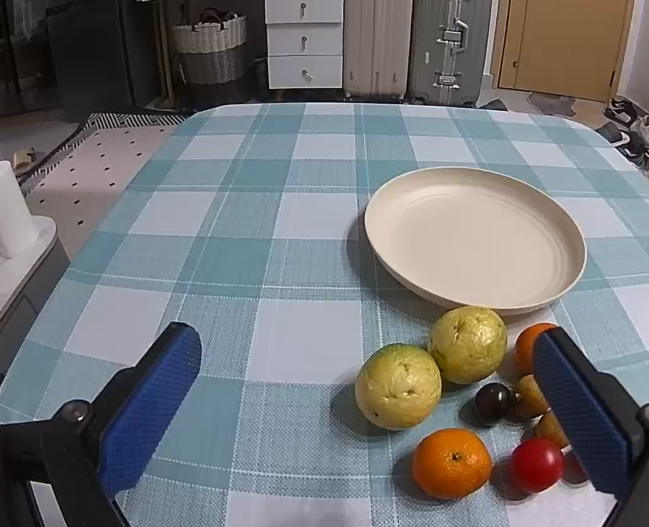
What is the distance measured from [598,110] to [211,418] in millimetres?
2568

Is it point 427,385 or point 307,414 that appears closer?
point 427,385

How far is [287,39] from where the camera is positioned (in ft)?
5.064

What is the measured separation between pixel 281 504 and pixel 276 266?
191 mm

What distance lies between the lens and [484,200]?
0.380 meters

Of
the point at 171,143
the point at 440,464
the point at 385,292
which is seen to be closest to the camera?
the point at 440,464

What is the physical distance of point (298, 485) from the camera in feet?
0.647

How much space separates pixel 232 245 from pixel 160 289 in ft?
0.250

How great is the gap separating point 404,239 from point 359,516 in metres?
0.231

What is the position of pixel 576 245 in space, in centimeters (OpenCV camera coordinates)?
(22.0, -1.0, 30.2)

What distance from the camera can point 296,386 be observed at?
0.247m

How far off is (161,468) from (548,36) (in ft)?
8.374

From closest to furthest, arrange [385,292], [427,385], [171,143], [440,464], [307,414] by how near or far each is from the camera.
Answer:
[440,464] < [427,385] < [307,414] < [385,292] < [171,143]

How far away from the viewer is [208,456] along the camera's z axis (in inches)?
8.26

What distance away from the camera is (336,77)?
65.27 inches

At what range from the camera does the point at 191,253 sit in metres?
0.344

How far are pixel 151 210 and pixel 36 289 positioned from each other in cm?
25.3

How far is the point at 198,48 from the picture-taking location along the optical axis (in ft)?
5.057

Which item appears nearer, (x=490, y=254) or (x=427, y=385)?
(x=427, y=385)

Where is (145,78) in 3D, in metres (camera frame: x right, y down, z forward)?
(-0.937, -0.894, 1.725)

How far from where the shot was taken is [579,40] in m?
1.765

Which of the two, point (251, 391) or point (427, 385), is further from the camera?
point (251, 391)

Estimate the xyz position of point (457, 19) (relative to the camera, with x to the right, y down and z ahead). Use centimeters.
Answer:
(54.9, -102.1, 138.9)
